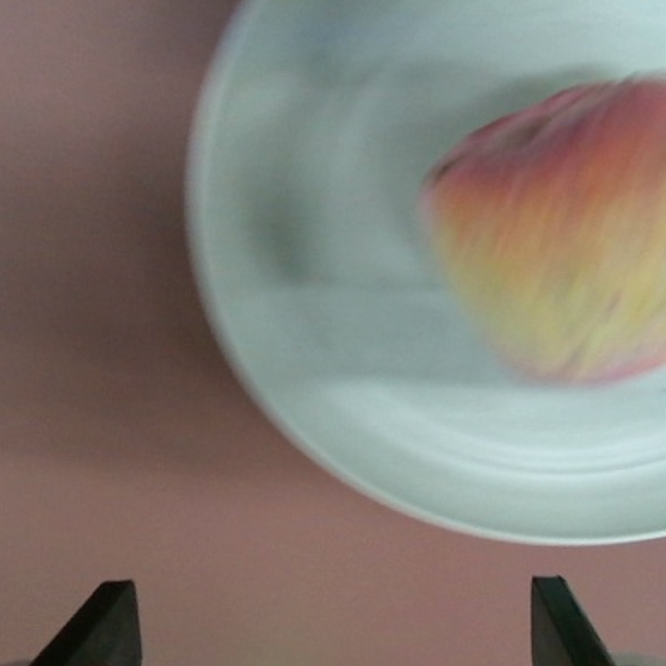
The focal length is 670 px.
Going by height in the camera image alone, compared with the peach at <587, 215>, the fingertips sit lower.
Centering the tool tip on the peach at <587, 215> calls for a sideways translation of 6.1 cm to the right.
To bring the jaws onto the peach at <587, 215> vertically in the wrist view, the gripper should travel 9.1 cm up.
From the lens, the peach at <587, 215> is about 15.9 cm away.
